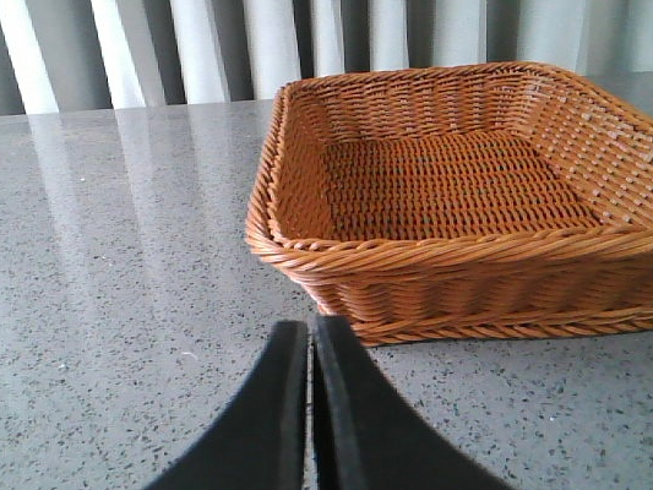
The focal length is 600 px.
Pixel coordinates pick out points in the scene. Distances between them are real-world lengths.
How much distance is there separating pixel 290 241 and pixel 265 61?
541mm

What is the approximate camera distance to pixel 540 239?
0.25 metres

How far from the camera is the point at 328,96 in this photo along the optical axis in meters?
0.53

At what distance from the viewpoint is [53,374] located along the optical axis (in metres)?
0.30

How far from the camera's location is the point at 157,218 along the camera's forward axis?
1.486ft

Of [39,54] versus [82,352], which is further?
[39,54]

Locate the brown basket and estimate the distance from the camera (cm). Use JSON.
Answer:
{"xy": [333, 260], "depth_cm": 24.6}

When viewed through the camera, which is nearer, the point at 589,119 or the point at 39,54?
the point at 589,119

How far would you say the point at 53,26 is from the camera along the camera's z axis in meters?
0.72

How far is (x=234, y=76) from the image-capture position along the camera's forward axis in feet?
2.50

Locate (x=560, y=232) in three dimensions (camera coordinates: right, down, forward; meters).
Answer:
(0.098, -0.006, 0.254)

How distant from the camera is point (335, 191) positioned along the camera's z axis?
1.451 feet

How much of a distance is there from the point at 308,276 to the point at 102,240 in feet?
0.76

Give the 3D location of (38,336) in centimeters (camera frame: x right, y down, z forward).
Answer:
(-15.6, 4.9, 33.0)

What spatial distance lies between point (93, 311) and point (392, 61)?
522mm

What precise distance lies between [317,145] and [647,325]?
0.30 meters

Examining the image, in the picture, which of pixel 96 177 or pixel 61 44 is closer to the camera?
pixel 96 177

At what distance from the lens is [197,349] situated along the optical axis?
0.31 meters
